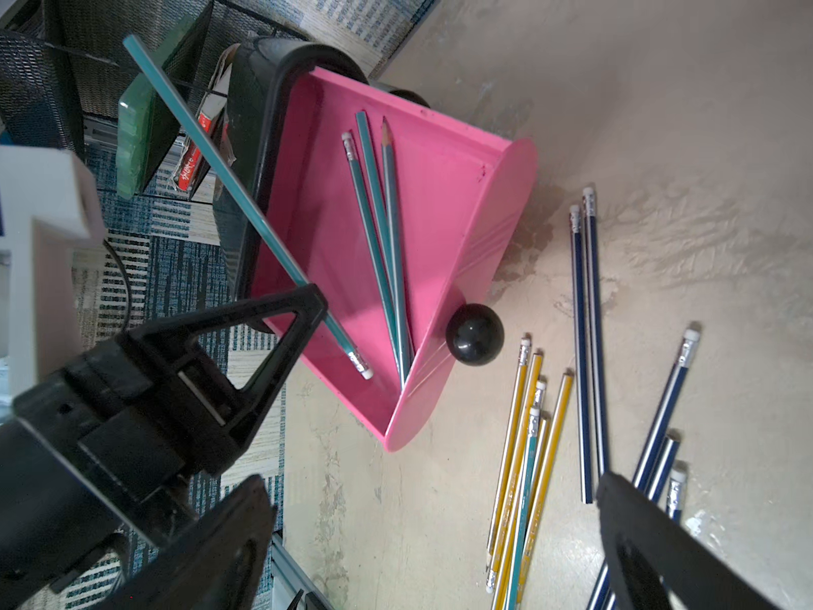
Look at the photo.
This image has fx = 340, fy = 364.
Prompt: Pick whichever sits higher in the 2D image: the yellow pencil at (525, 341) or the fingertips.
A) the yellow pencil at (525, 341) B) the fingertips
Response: A) the yellow pencil at (525, 341)

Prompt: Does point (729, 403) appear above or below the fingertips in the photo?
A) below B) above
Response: B) above

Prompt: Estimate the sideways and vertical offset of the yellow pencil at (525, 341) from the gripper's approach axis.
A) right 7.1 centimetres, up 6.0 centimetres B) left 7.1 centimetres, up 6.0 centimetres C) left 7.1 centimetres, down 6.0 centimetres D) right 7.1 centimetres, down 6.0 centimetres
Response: D) right 7.1 centimetres, down 6.0 centimetres

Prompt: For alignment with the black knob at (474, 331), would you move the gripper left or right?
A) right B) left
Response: A) right

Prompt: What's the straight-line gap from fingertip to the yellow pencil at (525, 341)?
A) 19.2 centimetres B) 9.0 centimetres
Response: A) 19.2 centimetres

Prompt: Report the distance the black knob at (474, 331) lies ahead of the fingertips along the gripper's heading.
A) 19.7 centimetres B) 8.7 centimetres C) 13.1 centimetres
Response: B) 8.7 centimetres

